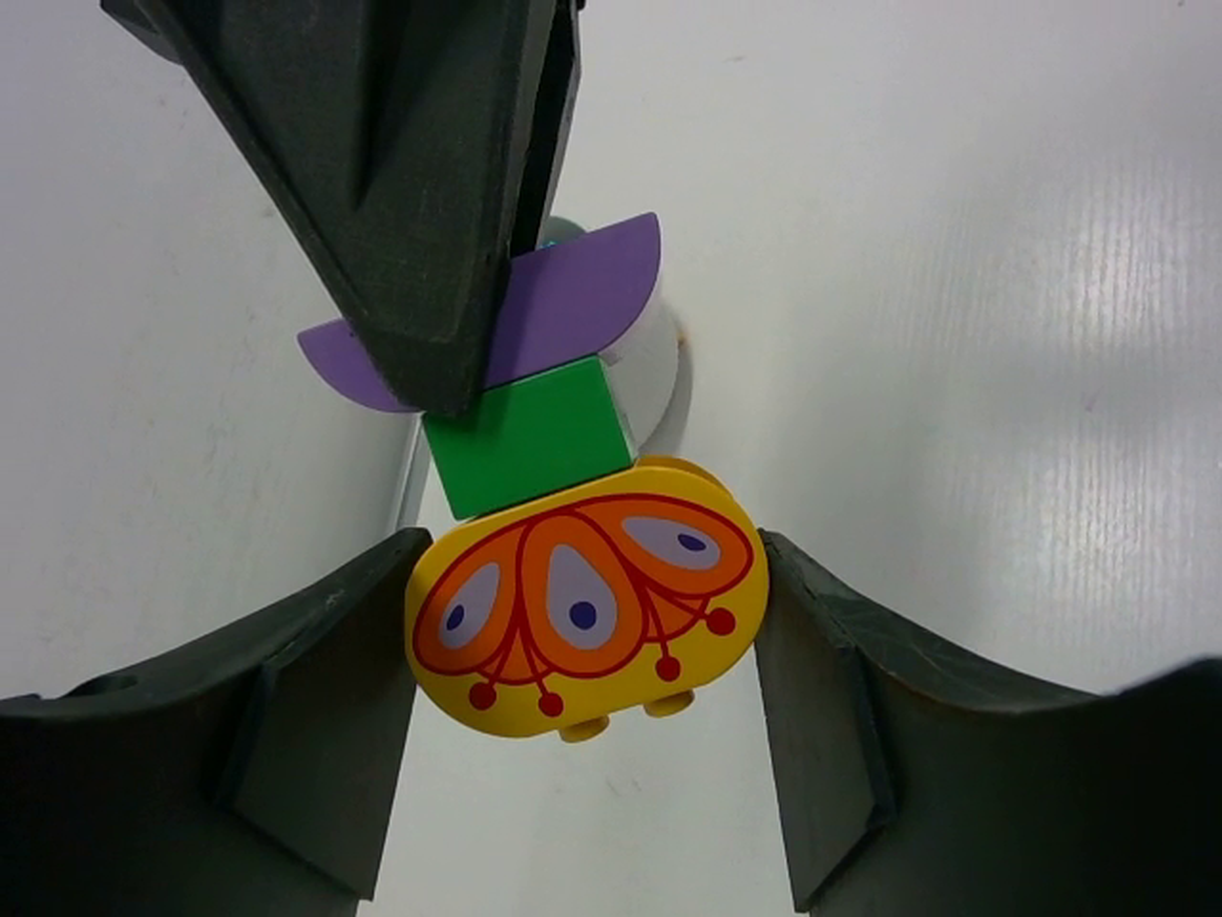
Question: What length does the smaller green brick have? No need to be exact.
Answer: Around 30 millimeters.

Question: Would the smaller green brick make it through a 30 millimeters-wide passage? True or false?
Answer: True.

